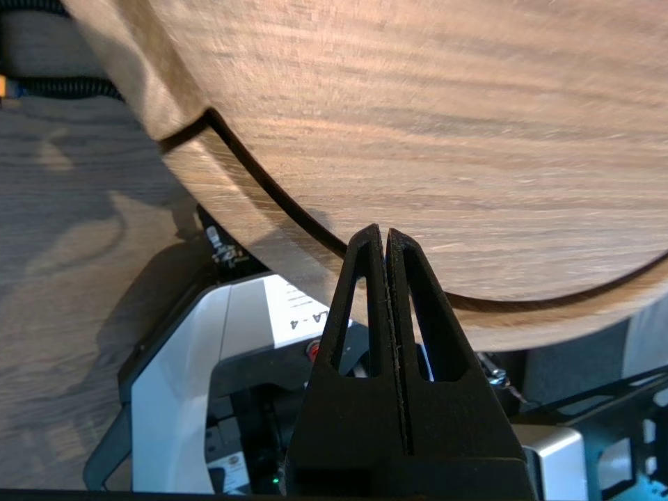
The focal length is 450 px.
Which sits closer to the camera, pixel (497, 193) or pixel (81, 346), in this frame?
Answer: pixel (497, 193)
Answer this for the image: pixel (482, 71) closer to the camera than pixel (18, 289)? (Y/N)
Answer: Y.
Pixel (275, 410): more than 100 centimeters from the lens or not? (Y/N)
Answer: N.
